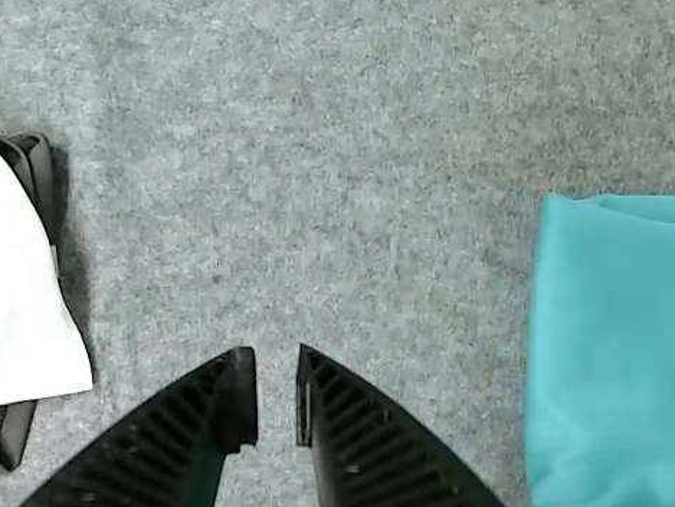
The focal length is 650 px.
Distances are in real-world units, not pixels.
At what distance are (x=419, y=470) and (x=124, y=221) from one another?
0.720 ft

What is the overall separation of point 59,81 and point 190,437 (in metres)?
0.233

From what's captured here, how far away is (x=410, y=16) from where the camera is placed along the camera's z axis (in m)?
0.290

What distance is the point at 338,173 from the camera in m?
0.286

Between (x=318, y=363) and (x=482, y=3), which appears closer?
(x=318, y=363)

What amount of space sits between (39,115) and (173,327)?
0.368 ft

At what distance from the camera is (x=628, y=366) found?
0.286 meters

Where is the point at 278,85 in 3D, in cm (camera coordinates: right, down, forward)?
(-2.6, -7.3, 28.7)

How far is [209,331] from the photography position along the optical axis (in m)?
0.282

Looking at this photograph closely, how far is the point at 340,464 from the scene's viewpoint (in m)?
0.097

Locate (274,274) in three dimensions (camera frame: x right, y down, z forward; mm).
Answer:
(-27, 9, 283)

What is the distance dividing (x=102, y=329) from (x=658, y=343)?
0.236m

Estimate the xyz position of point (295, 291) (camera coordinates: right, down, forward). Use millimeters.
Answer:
(-18, 17, 283)

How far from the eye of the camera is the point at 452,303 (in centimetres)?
28.5

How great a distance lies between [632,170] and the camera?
0.289 m

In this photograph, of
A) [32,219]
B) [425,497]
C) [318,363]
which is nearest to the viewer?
[425,497]

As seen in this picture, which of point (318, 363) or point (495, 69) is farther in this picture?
point (495, 69)

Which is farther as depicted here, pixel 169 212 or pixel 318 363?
pixel 169 212

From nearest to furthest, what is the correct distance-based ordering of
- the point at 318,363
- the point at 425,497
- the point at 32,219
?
the point at 425,497 → the point at 318,363 → the point at 32,219

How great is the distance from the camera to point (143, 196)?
0.930 feet

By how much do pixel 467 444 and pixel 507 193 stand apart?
10.8cm

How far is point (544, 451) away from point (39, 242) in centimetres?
23.0

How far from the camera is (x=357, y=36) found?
0.947 feet
